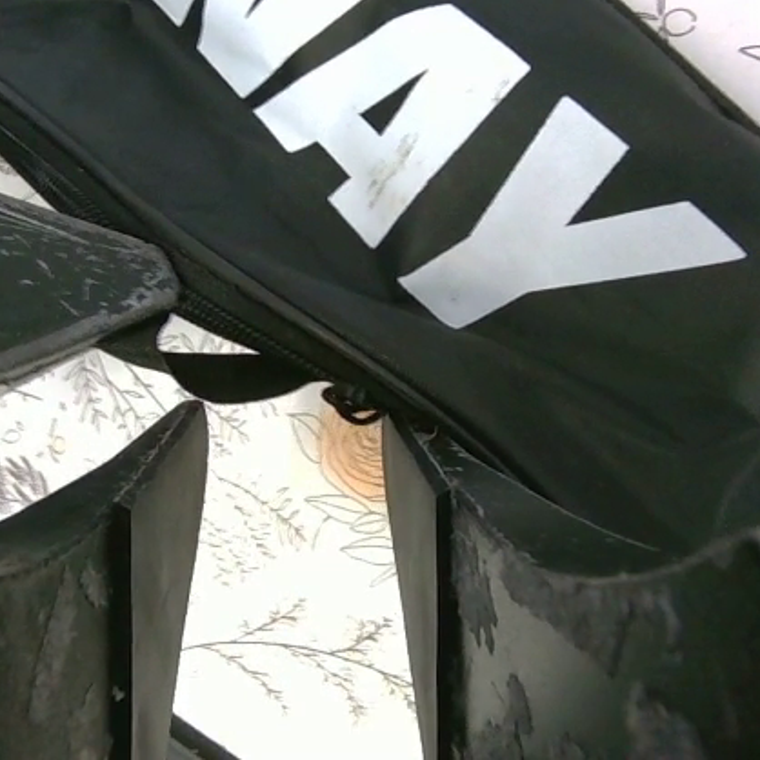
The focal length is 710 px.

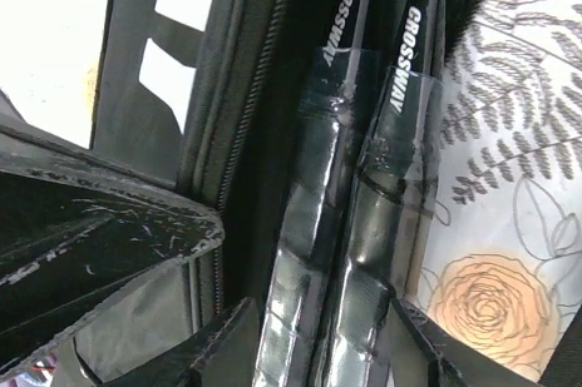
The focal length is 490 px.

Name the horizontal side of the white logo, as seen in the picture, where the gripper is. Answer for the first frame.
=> Left
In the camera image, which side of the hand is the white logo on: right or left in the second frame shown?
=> Right
